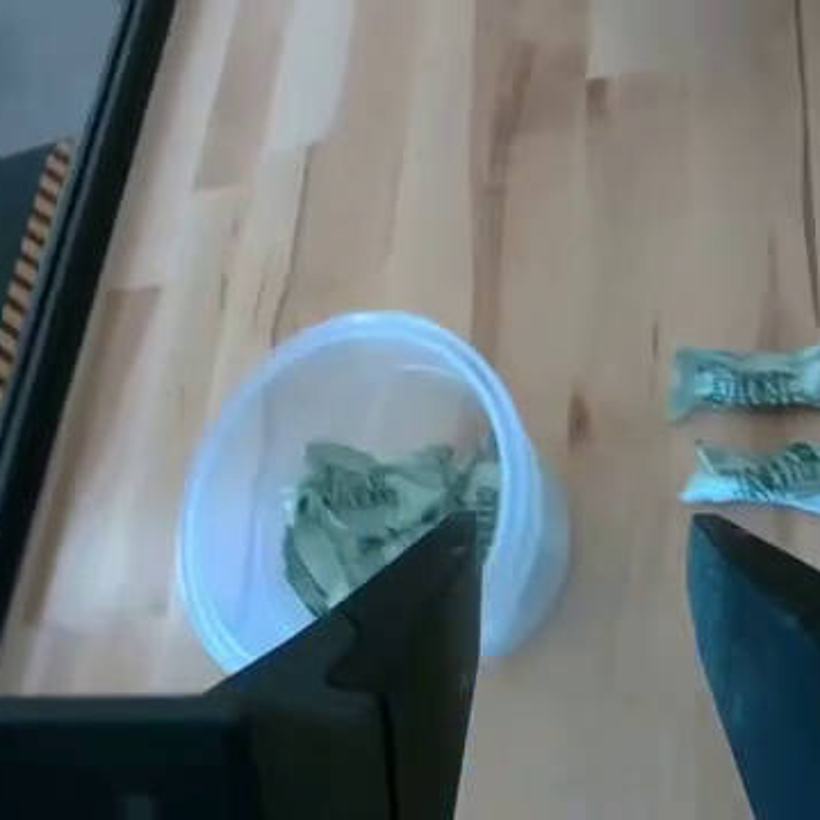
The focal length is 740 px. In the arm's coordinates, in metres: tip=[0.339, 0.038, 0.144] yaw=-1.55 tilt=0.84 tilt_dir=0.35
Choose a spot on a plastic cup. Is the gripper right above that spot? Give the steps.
Plastic cup: pixel (372, 383)
Going straight down, the gripper lands at: (709, 654)
Offset right in the picture ≈ -0.082 m
Offset up in the picture ≈ 0.074 m
Picture right, in the arm's axes = (cos(yaw), sin(yaw)) = (cos(-1.55), sin(-1.55)) = (0.021, -1.000)
Picture up, in the arm's axes = (-sin(yaw), cos(yaw)) = (1.000, 0.021)
Move = offset right × picture right + offset up × picture up = -0.082 × (0.021, -1.000) + 0.074 × (1.000, 0.021) = (0.072, 0.084) m
New position = tip + move = (0.339, 0.038) + (0.072, 0.084) = (0.411, 0.122) m
Distance to move = √(0.072² + 0.084²) = 0.111 m
Lined up (within 0.02 m)? 0.111 ≥ 0.02, so no
